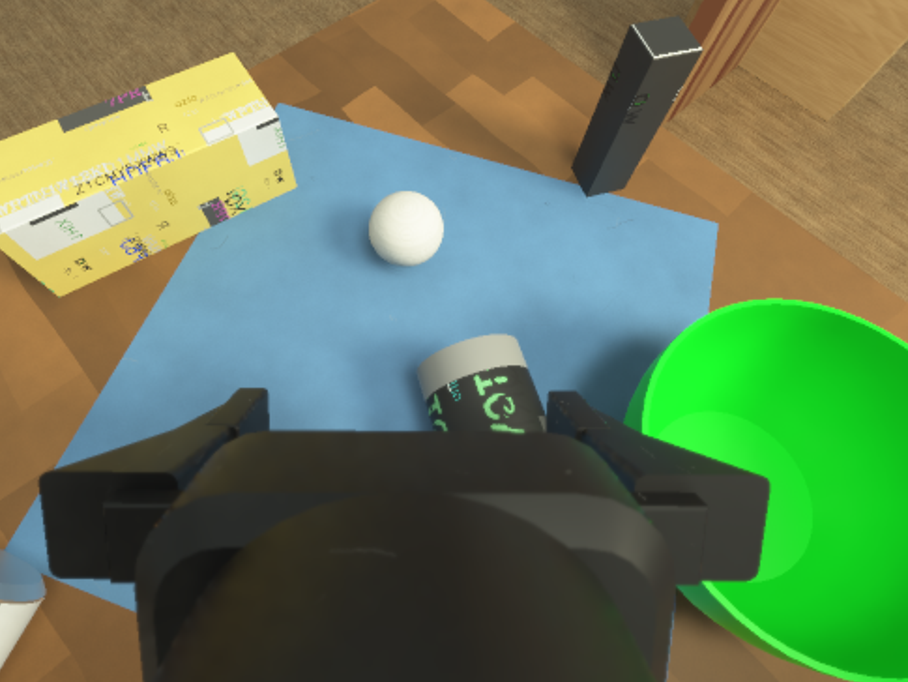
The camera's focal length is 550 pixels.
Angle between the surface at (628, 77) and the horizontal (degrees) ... 90
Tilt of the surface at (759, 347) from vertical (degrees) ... 18
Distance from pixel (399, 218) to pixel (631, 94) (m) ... 0.125
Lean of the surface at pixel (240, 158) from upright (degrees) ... 0
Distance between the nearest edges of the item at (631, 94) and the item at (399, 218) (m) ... 0.094
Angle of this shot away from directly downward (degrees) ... 23
